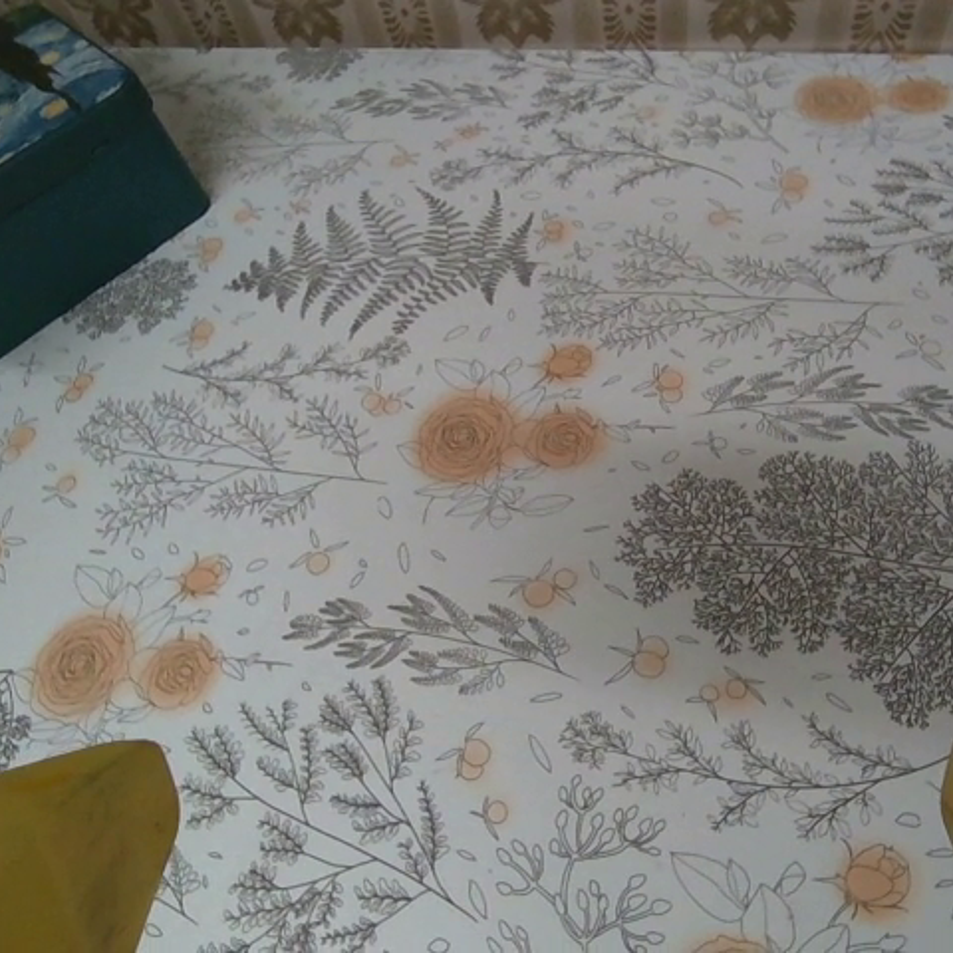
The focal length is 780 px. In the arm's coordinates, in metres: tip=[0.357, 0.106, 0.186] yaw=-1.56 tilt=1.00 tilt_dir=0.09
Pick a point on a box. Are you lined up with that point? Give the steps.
Box: at (28, 189)
Spot straight below the gripper: (630, 880)
Offset right in the picture ≈ -0.252 m
Offset up in the picture ≈ 0.283 m
Picture right, in the arm's axes = (cos(yaw), sin(yaw)) = (cos(-1.56), sin(-1.56)) = (0.011, -1.000)
Picture up, in the arm's axes = (-sin(yaw), cos(yaw)) = (1.000, 0.011)
Move = offset right * picture right + offset up * picture up = -0.252 * (0.011, -1.000) + 0.283 * (1.000, 0.011) = (0.280, 0.255) m
Goal = tip + move = (0.357, 0.106) + (0.280, 0.255) = (0.637, 0.361) m
Length of the move = sqrt(0.280^2 + 0.255^2) = 0.379 m
Lined up (within 0.02 m)? 0.379 >= 0.02, so no
